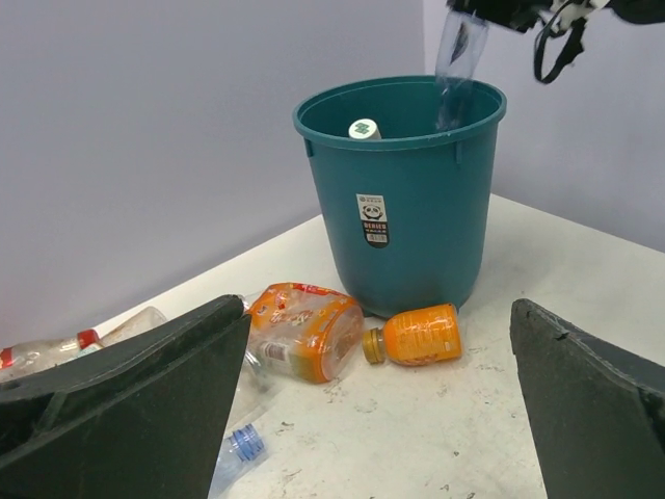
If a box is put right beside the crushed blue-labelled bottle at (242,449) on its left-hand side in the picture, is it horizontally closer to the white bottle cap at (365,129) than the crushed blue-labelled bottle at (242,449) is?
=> no
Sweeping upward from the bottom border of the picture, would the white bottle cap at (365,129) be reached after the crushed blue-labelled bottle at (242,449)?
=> yes
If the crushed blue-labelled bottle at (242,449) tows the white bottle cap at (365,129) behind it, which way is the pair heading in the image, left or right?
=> left
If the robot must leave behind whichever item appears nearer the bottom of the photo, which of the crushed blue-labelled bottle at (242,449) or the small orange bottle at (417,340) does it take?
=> the small orange bottle
